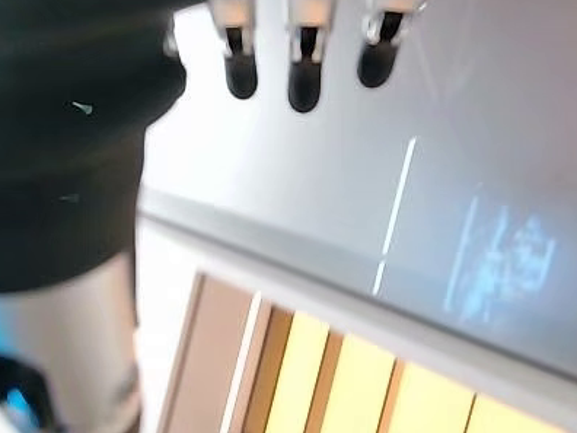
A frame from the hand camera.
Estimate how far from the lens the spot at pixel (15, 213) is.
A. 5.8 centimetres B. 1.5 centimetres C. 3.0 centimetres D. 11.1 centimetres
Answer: A
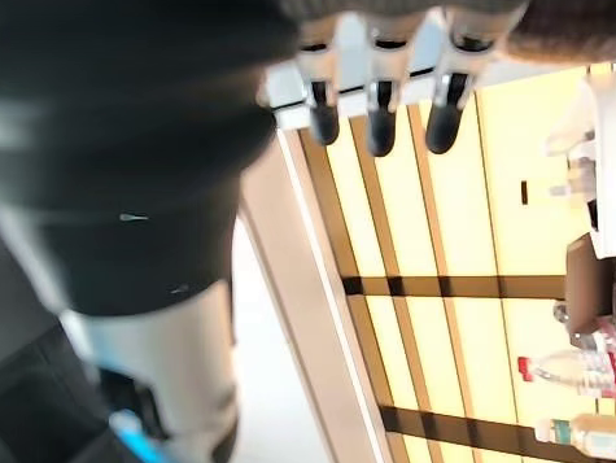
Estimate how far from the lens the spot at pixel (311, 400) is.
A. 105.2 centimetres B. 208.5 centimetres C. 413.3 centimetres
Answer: A
